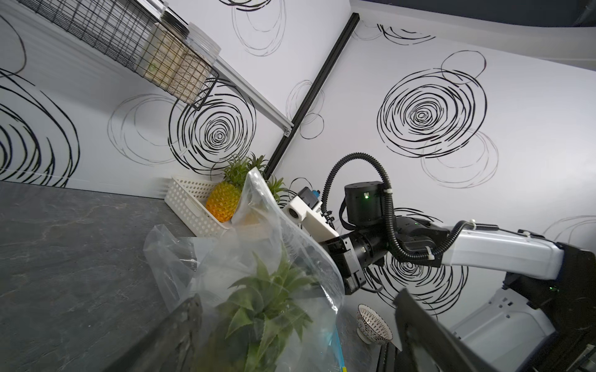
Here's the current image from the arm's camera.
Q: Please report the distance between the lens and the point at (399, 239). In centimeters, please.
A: The point at (399, 239) is at a depth of 32.8 cm.
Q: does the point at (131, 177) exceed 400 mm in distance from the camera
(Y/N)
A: Y
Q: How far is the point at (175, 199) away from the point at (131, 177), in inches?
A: distance from the point at (175, 199) to the point at (131, 177) is roughly 5.1 in
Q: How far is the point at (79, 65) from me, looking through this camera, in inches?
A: Seen from the camera, the point at (79, 65) lies at a depth of 16.2 in.
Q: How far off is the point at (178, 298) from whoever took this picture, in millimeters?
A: The estimated depth of the point at (178, 298) from the camera is 339 mm.
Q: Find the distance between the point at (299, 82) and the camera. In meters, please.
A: The depth of the point at (299, 82) is 0.879 m.
